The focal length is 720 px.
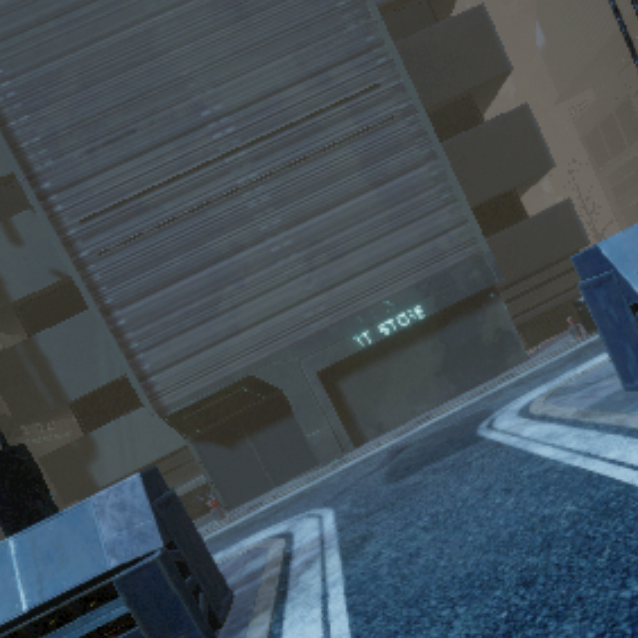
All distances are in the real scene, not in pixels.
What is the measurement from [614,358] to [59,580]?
7262 mm

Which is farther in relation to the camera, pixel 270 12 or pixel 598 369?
pixel 270 12

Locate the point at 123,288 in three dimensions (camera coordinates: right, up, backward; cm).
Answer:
(-448, 54, -1841)

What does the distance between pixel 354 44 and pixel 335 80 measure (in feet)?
3.19

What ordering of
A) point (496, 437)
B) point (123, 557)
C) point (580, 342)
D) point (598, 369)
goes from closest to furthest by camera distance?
1. point (123, 557)
2. point (496, 437)
3. point (598, 369)
4. point (580, 342)

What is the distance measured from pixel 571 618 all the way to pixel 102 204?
1642 centimetres

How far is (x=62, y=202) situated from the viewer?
61.0 ft

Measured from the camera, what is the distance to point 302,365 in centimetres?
1825

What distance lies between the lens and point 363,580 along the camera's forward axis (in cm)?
712

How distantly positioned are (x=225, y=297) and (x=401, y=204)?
4906 millimetres

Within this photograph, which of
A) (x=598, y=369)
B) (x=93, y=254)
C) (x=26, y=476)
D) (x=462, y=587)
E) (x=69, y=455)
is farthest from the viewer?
(x=69, y=455)

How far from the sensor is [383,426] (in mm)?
18349

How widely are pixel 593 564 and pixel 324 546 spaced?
5341mm

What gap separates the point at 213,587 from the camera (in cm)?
862

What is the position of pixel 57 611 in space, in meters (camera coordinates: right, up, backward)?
(-2.64, -3.04, -7.49)

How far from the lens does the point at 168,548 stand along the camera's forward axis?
8.18 metres

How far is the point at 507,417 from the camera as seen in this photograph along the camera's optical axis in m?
12.2

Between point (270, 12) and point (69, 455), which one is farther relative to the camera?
point (69, 455)

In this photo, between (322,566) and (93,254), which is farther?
(93,254)

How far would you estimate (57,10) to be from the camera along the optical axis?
19.0m

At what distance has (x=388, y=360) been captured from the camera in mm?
18495

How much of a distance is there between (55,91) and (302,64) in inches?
223

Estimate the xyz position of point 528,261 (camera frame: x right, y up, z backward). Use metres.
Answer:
(6.33, 1.63, -21.52)
